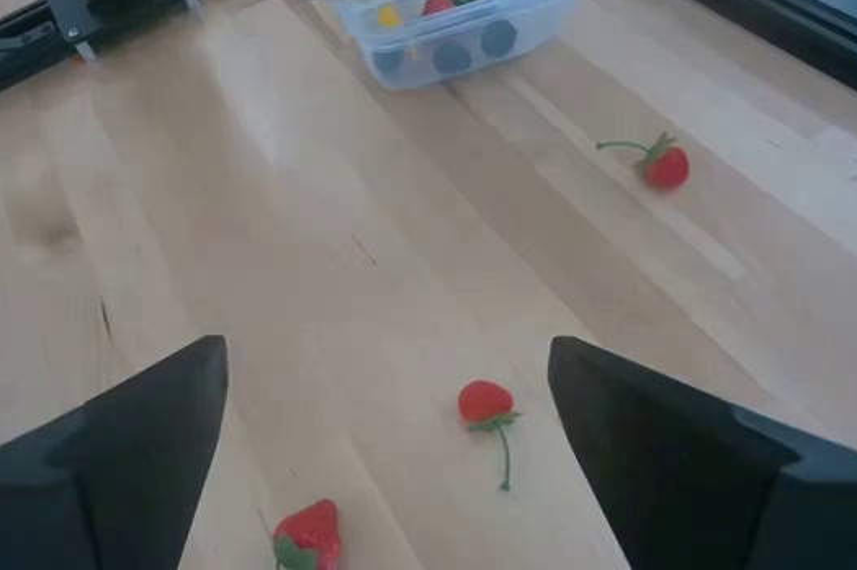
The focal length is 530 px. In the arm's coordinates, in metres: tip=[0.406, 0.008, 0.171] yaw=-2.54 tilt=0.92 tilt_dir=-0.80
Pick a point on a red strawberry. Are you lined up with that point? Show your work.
Red strawberry: at (306, 538)
Going straight down, the gripper lands at: (449, 494)
Gap right in the picture ≈ -0.063 m
Gap up in the picture ≈ -0.021 m
Picture right, in the arm's axes = (cos(yaw), sin(yaw)) = (cos(-2.54), sin(-2.54)) = (-0.824, -0.566)
Picture up, in the arm's axes = (-sin(yaw), cos(yaw)) = (0.566, -0.824)
Move = gap right × picture right + gap up × picture up = -0.063 × (-0.824, -0.566) + (-0.021) × (0.566, -0.824) = (0.040, 0.053) m
Goal = tip + move = (0.406, 0.008) + (0.040, 0.053) = (0.446, 0.061) m
Length of the move = √(0.040² + 0.053²) = 0.066 m
Lined up (within 0.02 m)? 0.066 ≥ 0.02, so no
